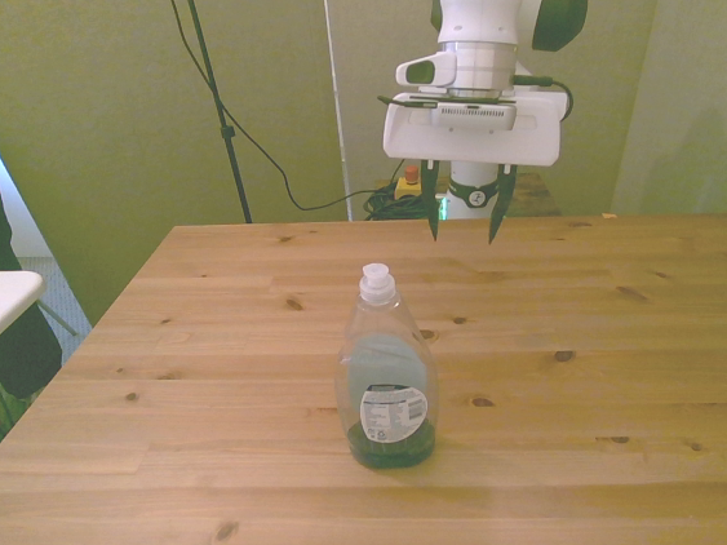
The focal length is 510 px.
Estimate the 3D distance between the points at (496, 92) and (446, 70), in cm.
6.1
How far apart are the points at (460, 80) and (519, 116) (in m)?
0.080
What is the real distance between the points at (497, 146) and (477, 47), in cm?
10.9
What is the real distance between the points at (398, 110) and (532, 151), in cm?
15.7
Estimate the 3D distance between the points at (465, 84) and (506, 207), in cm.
15.0
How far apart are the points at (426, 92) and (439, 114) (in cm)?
3.0
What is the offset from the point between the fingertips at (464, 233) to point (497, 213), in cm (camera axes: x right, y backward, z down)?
3.7, 2.5, -2.2
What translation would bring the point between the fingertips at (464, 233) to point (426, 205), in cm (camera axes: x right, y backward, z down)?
-4.7, 1.6, -3.2
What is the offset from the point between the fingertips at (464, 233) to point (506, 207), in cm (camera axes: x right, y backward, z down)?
4.6, 2.9, -2.9
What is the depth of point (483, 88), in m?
0.527
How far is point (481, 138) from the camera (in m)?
0.567
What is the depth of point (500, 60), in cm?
52.0
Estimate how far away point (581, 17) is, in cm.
58.2
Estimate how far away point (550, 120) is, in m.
0.550
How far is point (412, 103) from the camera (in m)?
0.565
